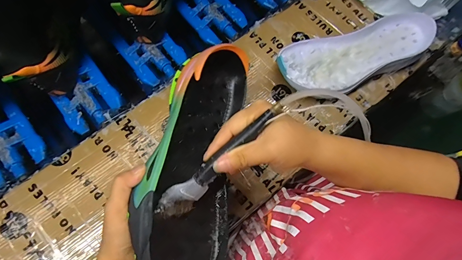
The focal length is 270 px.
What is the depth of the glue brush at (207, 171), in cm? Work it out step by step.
Opposite edges: (155, 212), (282, 111)
Real size across the view ≈ 15.9 cm
Size in the image = √((282 - 155)² + (212 - 111)²) = 162 px
Depth = focal length · real size / size in the image = 270 · 15.9 / 162 = 26.5 cm
